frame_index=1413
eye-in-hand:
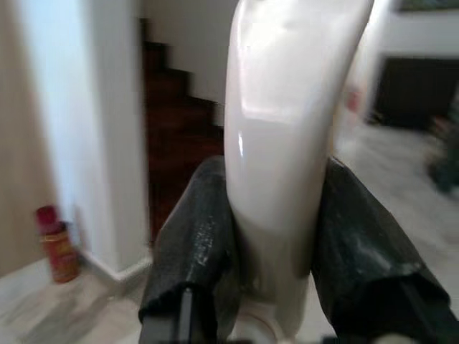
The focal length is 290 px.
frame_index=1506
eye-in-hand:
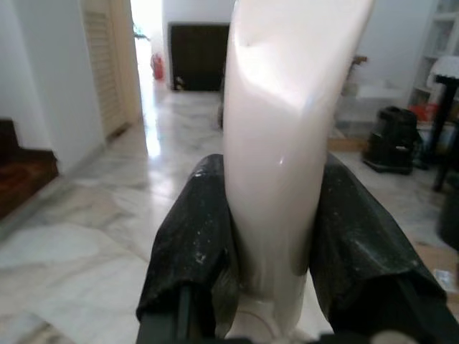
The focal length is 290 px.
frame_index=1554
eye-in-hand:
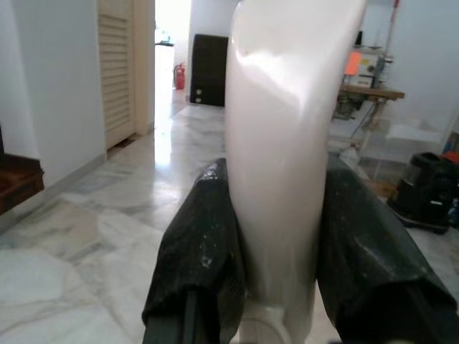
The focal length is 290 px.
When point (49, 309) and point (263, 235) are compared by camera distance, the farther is point (49, 309).
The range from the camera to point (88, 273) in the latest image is 1.03 meters.
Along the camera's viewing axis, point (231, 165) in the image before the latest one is 0.06 meters out.
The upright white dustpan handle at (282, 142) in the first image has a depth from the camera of 0.06 meters.
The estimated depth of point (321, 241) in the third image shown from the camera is 0.06 meters.
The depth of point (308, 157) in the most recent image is 0.06 meters.
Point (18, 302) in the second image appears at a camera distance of 0.92 meters.
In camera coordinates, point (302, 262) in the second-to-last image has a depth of 0.07 meters.
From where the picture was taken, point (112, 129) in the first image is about 0.86 meters away.
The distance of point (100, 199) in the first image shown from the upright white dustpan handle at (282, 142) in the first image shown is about 0.97 meters.
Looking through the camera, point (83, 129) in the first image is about 0.88 meters away.
